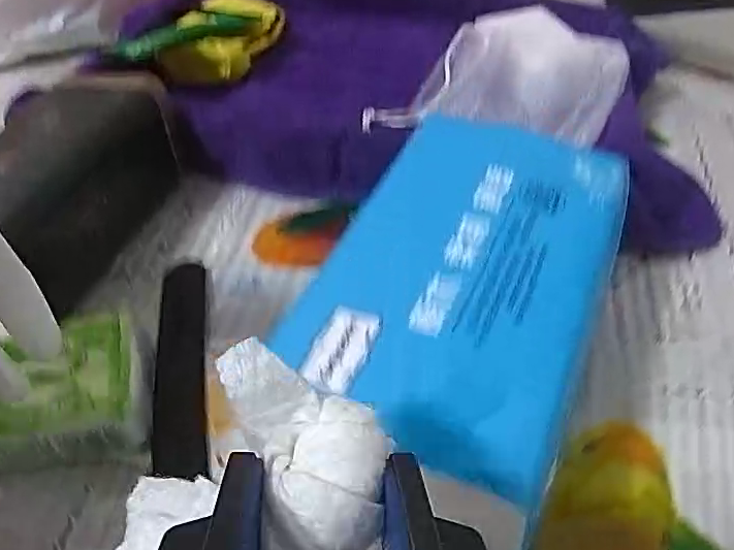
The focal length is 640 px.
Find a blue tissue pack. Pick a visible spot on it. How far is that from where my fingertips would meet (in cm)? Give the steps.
Where the fingertips would meet: pixel (327, 485), depth ≈ 12.9 cm
Blue tissue pack: pixel (454, 304), depth ≈ 17.9 cm
Ahead = object depth - fingertip depth = 17.9 - 12.9 = 5.0 cm
Right of the fingertips ≈ 3.7 cm
Down from the fingertips ≈ -3.8 cm
Total distance = √(ahead² + right² + down²) = √(5.0² + 3.7² + (-3.8)²) = 7.3 cm
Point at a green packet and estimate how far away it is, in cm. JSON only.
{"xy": [88, 408], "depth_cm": 21.7}
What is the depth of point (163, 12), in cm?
43.1
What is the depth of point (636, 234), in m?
0.258
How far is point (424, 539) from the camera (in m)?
0.091
